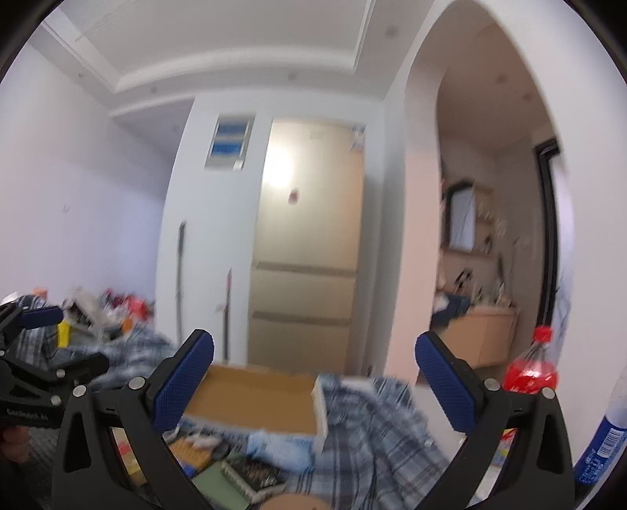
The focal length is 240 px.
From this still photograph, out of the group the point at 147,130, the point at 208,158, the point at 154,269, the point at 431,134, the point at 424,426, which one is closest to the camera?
the point at 424,426

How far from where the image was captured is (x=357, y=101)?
67.03 inches

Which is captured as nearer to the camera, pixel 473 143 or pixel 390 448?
pixel 390 448

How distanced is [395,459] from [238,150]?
194.7 centimetres

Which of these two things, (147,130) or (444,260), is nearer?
(444,260)

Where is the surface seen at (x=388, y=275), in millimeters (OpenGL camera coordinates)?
(467, -86, -1428)

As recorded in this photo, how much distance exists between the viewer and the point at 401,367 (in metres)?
1.252

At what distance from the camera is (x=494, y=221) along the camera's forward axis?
1.676 metres

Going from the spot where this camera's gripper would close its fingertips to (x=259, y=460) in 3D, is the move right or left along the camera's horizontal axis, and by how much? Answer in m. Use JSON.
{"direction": "left", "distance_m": 0.065}

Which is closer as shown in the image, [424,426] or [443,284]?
[424,426]

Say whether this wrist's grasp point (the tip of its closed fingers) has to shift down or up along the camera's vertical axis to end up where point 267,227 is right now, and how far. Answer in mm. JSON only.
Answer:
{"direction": "up", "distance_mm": 204}

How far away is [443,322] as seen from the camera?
48.61 inches

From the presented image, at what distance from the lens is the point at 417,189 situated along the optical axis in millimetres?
1253

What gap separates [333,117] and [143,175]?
106.86 inches

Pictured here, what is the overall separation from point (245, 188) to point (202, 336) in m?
1.731

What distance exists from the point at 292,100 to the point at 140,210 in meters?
2.546

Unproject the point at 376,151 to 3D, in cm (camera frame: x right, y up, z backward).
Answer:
(50.1, 87.2, -171.3)

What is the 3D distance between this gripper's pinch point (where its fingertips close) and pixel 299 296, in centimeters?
104.1

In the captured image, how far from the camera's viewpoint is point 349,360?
66.50 inches

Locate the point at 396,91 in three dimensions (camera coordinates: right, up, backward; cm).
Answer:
(61.1, 124.3, -135.9)

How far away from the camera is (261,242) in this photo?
3.801ft

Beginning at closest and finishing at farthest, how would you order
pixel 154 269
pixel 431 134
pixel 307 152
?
1. pixel 307 152
2. pixel 431 134
3. pixel 154 269

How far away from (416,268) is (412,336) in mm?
387

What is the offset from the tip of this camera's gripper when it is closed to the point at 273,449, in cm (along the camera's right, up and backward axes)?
(-4.8, -18.8, -9.3)

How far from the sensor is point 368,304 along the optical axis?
5.586ft

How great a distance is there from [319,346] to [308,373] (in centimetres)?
16.3

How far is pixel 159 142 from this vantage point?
2579mm
